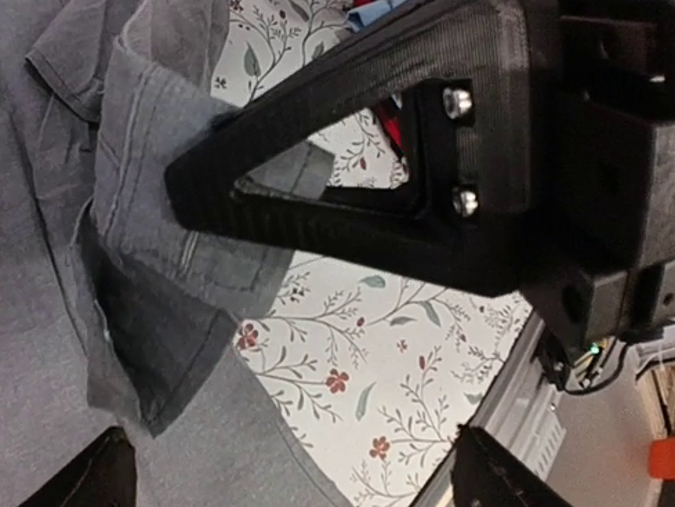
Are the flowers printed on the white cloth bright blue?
No, the flowers on the white cloth are red.
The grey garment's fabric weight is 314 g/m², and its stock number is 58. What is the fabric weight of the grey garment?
314 g/m²
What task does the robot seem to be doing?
Handling or folding clothing
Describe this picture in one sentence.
A black robot gripper is over a grey garment lying on a white cloth patterned with red flowers and leafy stems.
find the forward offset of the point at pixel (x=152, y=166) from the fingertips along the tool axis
3.6 cm
